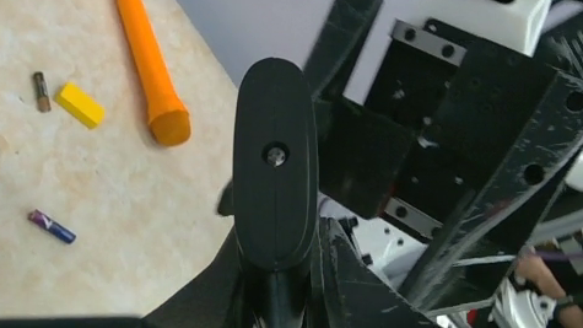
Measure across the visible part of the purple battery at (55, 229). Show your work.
Physical span ~ 4.5 cm
Edge pixels: (30, 212), (72, 241)
Span in the image = sqrt((72 - 30)**2 + (241 - 212)**2) = 51 px
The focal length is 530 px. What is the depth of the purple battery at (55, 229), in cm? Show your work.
Depth = focal length * physical span / span in the image = 530 * 4.5 / 51 = 46.8 cm
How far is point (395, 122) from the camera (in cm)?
26.3
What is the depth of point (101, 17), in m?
0.660
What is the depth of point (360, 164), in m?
0.261
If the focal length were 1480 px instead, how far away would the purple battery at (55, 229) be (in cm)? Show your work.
Depth = focal length * physical span / span in the image = 1480 * 4.5 / 51 = 130.6 cm
